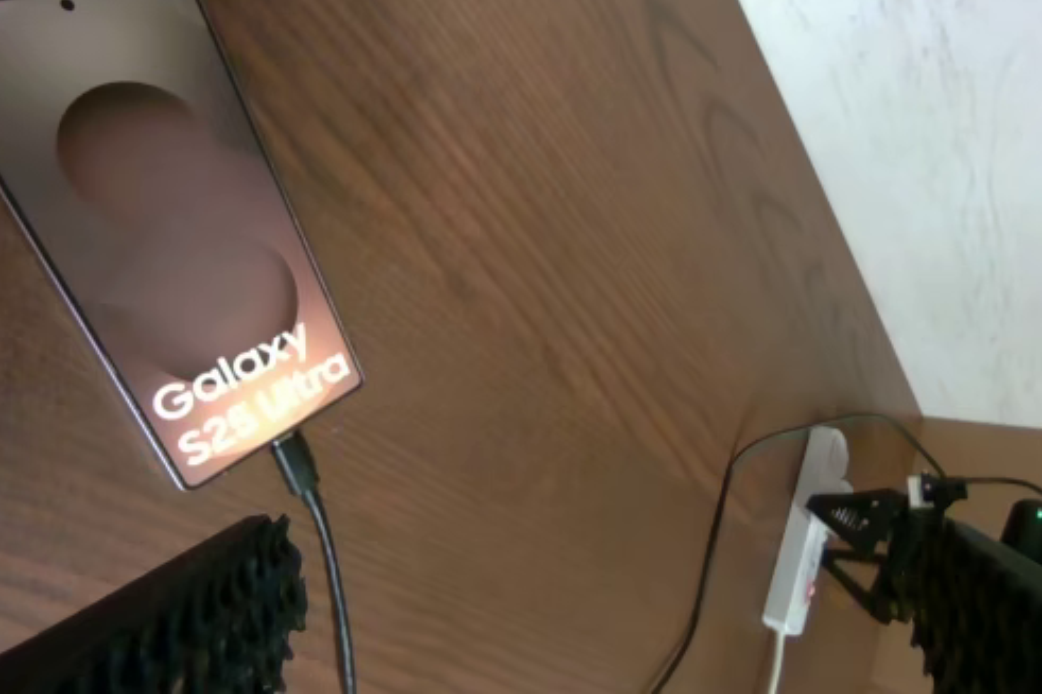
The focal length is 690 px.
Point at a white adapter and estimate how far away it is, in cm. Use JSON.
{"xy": [824, 453], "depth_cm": 70.2}
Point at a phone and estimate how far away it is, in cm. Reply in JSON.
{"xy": [85, 75], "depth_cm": 20.9}
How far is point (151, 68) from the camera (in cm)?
22.2
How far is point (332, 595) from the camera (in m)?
0.296
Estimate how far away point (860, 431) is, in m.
0.872
